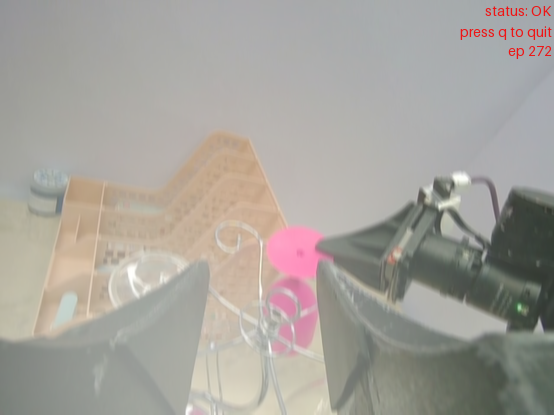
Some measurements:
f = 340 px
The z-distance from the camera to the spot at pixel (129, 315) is 8.4 cm.
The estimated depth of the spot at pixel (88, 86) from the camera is 60.2 cm.
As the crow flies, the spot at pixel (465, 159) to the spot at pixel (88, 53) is 93.0 cm.
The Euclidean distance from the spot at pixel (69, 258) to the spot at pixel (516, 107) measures 108.0 cm.
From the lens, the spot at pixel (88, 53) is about 57.1 cm away.
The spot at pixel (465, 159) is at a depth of 93.7 cm.
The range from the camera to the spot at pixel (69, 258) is 58.7 cm.
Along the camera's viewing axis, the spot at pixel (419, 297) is 98.8 cm out.
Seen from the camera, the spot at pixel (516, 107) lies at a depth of 86.3 cm.
